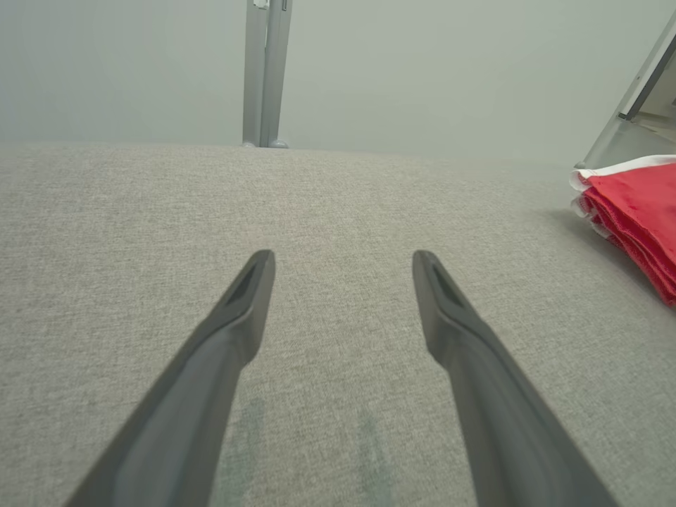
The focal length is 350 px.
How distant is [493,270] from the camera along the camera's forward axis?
24.6 cm

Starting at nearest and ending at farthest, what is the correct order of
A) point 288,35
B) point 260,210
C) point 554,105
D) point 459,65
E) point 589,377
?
point 589,377 < point 260,210 < point 288,35 < point 459,65 < point 554,105

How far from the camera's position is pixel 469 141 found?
848 millimetres

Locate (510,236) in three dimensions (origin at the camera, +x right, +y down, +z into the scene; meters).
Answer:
(0.147, -0.015, 0.291)

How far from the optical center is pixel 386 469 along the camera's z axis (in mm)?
136

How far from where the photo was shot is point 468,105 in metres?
0.78

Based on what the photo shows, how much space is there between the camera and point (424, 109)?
2.457 feet

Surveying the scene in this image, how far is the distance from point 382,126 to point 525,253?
0.55 metres

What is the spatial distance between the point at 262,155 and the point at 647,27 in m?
1.05

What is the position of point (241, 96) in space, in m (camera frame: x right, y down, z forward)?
(-0.172, -0.282, 0.599)

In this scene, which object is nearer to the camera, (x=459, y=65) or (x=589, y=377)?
(x=589, y=377)

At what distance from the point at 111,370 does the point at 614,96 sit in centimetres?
124.0

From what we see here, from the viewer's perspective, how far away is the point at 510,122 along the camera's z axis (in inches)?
33.51

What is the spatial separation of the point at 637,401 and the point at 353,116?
0.65m

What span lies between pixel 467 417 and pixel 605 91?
3.815 ft

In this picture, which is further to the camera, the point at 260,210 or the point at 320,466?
the point at 260,210

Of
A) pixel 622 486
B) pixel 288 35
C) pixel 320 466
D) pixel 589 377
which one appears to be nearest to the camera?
pixel 320 466

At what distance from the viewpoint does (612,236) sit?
12.30 inches

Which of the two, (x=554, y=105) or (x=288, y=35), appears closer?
(x=288, y=35)

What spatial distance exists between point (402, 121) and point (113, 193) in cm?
65.1

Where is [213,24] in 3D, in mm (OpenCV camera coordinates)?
(-194, -359, 513)

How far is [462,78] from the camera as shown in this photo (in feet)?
2.38

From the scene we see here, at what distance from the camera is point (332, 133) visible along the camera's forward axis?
720mm
